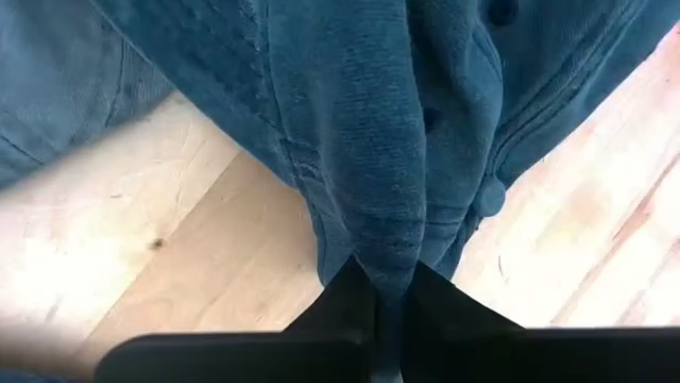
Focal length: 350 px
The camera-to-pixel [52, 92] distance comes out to 9.3 cm.
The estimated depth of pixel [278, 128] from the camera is 10.1 cm.
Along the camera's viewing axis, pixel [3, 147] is 9.2 cm out.
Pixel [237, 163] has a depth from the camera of 12.3 cm.
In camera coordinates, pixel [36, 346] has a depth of 11.4 cm.
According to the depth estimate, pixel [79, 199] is 10.9 cm from the camera.
